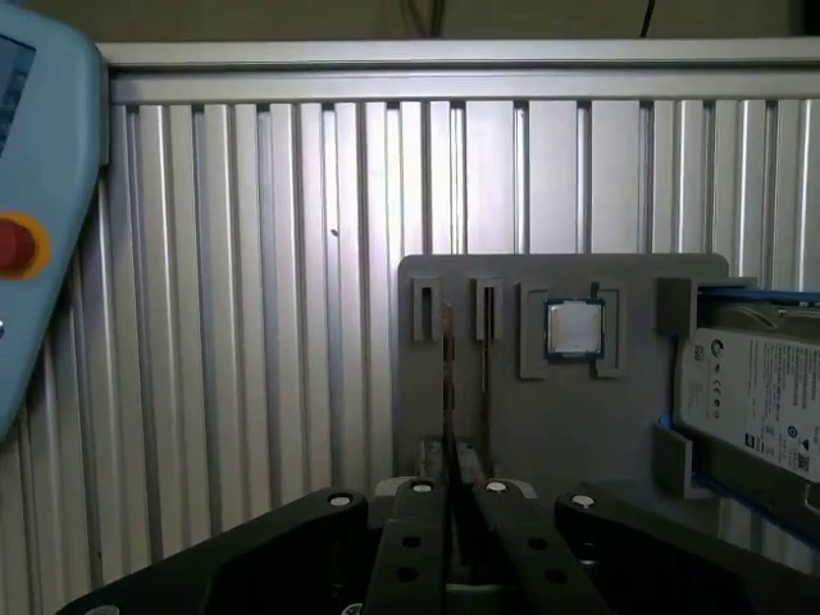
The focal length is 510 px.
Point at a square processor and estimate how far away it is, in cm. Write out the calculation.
Location: (573, 333)
Endpoints: (574, 300), (574, 360)
Apparent size = 360 - 300 = 60 px
Actual size ≈ 3.6 cm
Distance from the camera = focal length · actual size / apparent size = 510 · 3.6 / 60 = 30.6 cm
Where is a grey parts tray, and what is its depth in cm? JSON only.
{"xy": [570, 422], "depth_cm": 31.6}
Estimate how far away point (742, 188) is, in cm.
31.7
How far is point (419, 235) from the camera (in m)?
0.315
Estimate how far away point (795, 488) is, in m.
0.220
